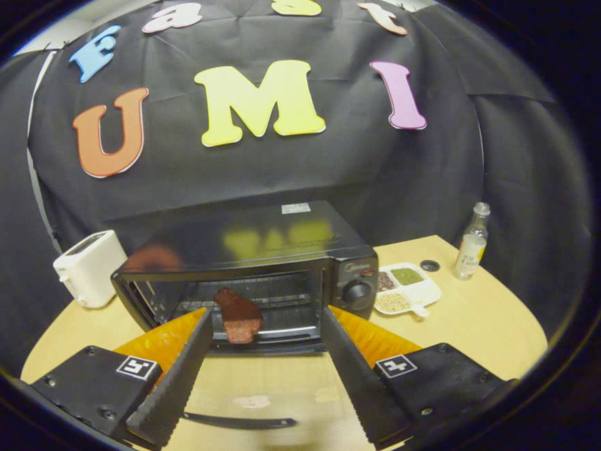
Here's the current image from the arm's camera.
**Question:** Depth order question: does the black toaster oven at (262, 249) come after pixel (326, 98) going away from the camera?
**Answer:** No

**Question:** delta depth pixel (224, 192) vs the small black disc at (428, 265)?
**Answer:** It's 3.7 inches deeper.

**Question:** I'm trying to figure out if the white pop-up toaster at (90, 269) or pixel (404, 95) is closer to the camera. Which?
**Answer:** The white pop-up toaster at (90, 269), I think.

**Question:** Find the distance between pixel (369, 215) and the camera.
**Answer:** 26.6 inches or so.

